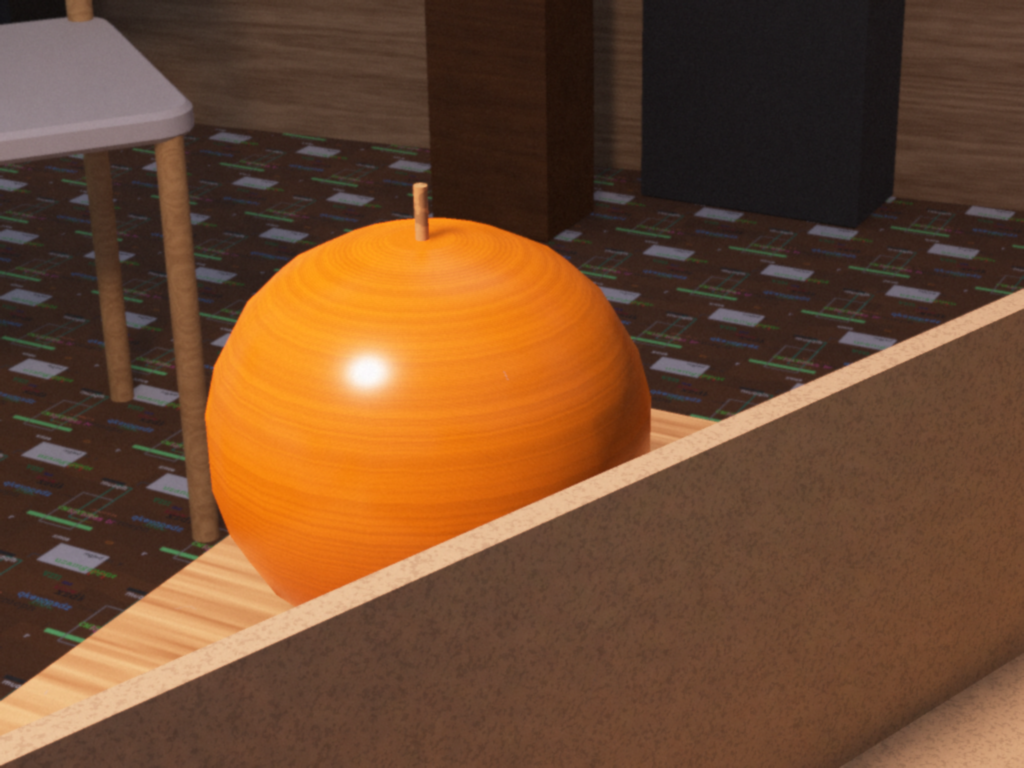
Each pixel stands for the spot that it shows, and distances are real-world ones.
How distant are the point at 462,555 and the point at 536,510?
0.051 feet

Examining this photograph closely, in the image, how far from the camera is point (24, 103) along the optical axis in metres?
1.887

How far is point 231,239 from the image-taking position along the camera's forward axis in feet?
9.419

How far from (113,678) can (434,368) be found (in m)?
0.091

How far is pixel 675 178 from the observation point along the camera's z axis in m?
2.968

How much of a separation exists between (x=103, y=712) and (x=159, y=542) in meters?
1.851

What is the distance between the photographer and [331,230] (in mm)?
2898

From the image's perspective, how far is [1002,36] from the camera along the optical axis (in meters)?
2.829

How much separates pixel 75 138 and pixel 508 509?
1558 millimetres

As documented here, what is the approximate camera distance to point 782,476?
30.0 cm

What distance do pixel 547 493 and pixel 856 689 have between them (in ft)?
0.202

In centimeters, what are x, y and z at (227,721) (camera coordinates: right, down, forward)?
(-3.4, 4.1, 23.8)

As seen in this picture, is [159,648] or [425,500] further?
[159,648]

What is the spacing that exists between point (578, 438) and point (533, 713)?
77mm

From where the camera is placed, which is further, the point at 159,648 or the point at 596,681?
the point at 159,648

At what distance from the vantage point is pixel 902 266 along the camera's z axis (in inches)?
107.12

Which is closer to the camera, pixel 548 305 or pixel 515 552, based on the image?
pixel 515 552

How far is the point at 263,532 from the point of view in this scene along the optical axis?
35.0cm

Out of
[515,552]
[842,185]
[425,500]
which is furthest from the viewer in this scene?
[842,185]

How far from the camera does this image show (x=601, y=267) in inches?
107.86

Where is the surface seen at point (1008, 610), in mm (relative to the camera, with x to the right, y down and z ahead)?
(90, 41, 359)

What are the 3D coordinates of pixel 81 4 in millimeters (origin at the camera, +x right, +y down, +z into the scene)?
(-471, -415, 2167)

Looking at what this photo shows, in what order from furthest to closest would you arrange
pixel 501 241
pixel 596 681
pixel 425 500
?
pixel 501 241, pixel 425 500, pixel 596 681
